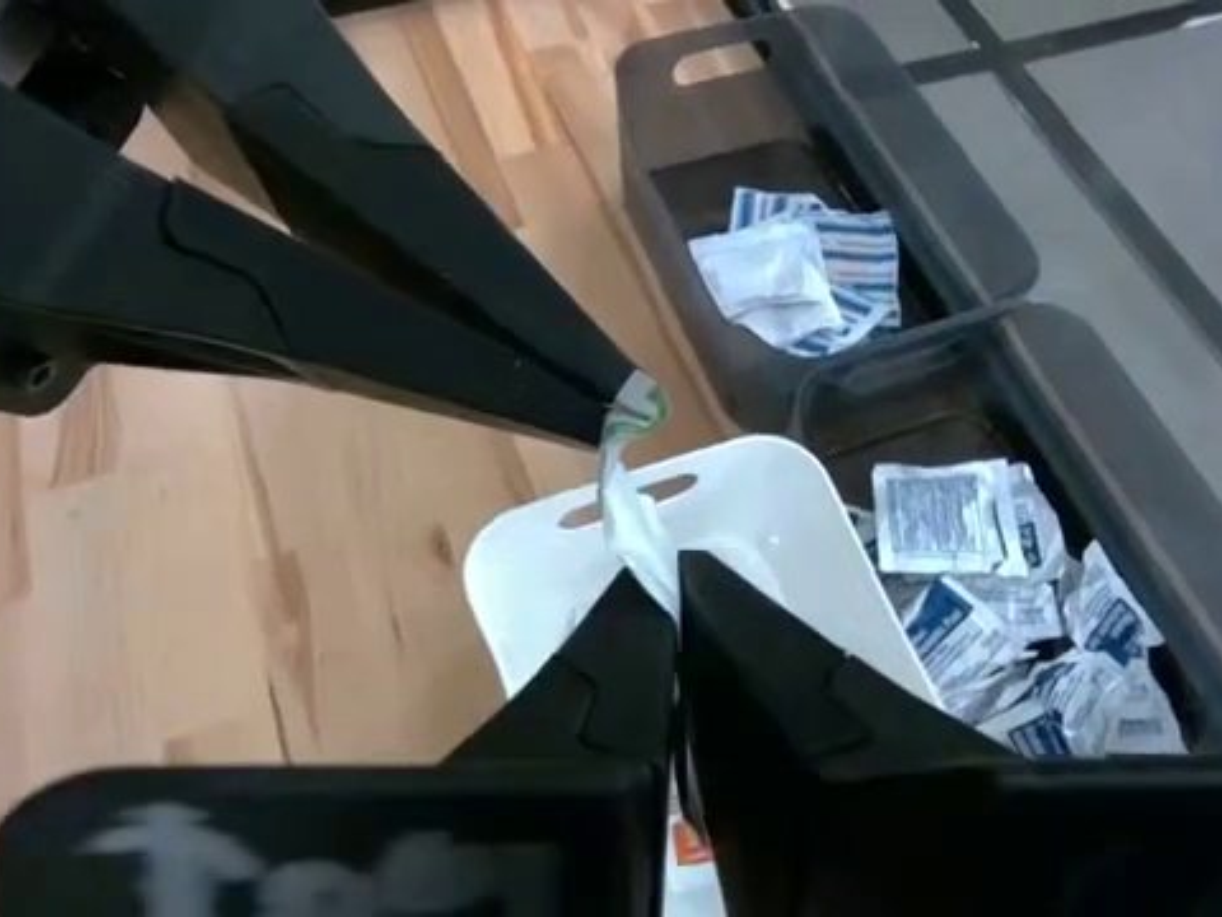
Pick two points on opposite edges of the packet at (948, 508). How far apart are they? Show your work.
Physical size ≈ 4.4 cm
Edges: (947, 467), (951, 571)
Apparent size = √((951 − 947)² + (571 − 467)²) = 104 px
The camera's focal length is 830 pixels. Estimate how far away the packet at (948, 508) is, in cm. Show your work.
Depth = focal length × physical size / apparent size = 830 × 4.4 / 104 = 35.1 cm
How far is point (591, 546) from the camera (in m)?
0.341
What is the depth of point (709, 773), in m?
0.086
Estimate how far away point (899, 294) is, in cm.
42.9
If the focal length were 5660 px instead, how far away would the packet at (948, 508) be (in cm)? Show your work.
Depth = focal length × physical size / apparent size = 5660 × 4.4 / 104 = 239.5 cm
